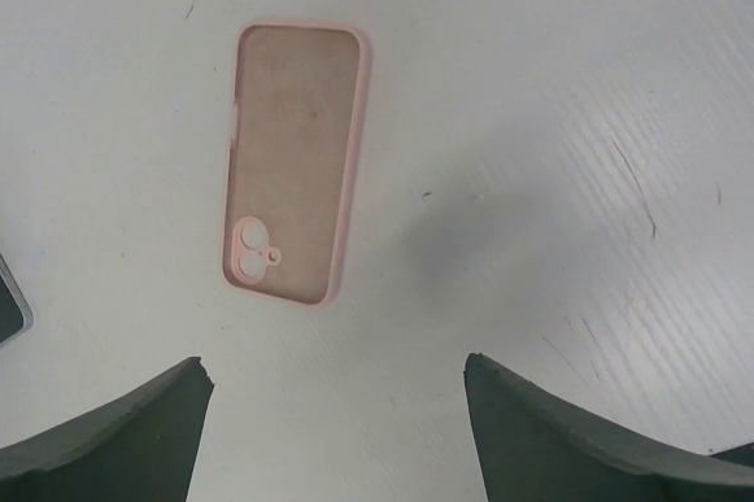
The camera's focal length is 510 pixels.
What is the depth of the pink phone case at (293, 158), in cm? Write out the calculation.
Actual size ~ 15.0 cm
Endpoints: (280, 297), (306, 24)
Size in pixels = sqrt((306 - 280)**2 + (297 - 24)**2) = 274 px
Depth = focal length * actual size / size in pixels = 510 * 15.0 / 274 = 27.9 cm
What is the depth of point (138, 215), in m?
0.334
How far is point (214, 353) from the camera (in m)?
0.338
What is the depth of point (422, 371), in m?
0.288
